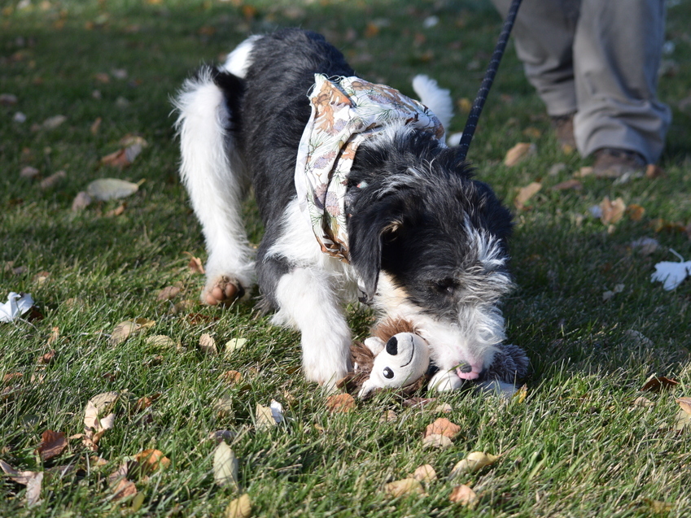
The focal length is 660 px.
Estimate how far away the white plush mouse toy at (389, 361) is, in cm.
243.6
